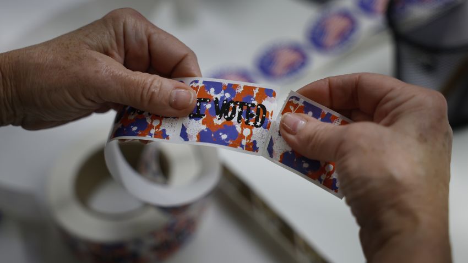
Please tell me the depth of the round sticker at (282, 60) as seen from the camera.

54.7 cm

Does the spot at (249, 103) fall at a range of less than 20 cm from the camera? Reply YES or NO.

NO

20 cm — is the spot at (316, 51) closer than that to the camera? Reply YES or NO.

NO

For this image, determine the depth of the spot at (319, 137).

29.3 cm

